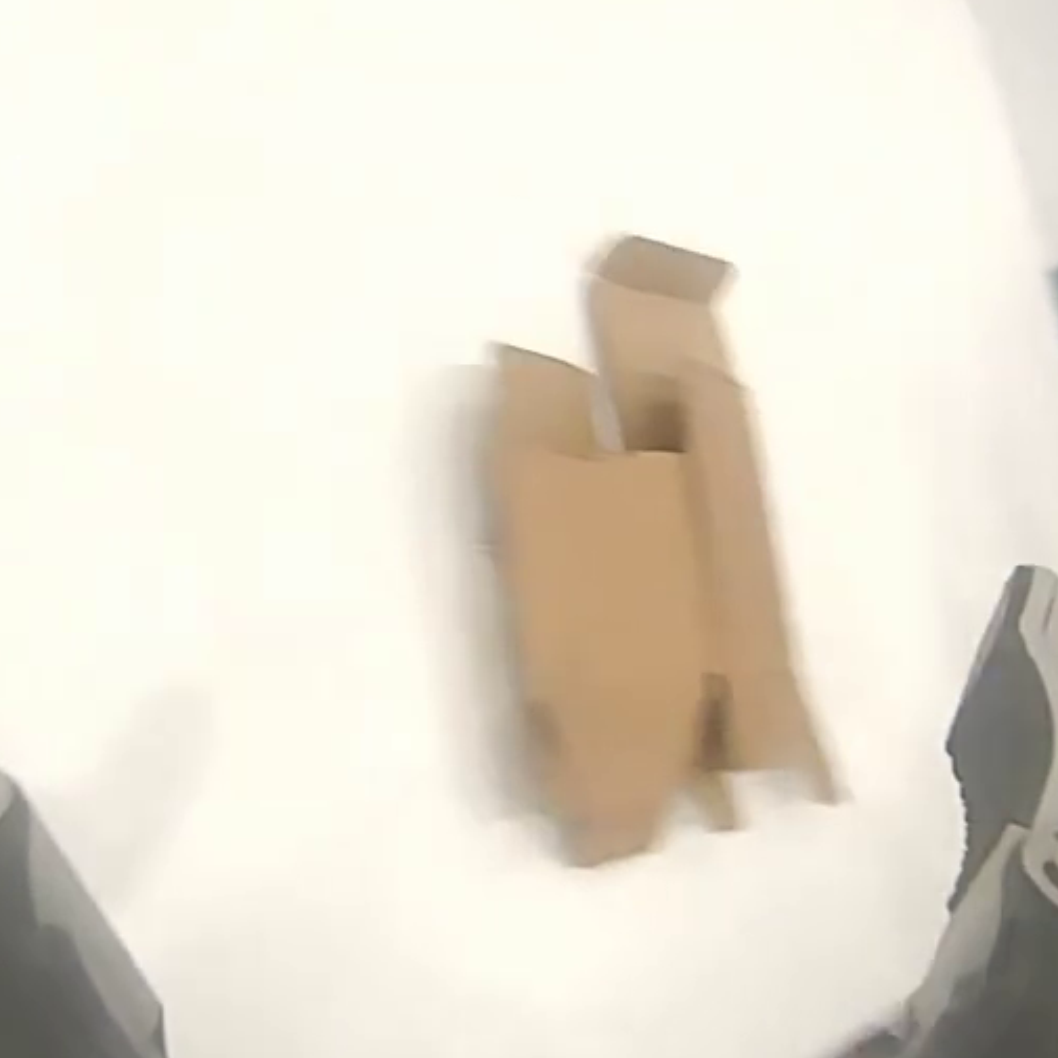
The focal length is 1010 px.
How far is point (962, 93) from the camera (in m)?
0.666
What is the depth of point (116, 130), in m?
0.287
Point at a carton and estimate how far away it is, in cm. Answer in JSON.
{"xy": [642, 602], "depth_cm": 33.3}
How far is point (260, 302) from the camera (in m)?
0.304
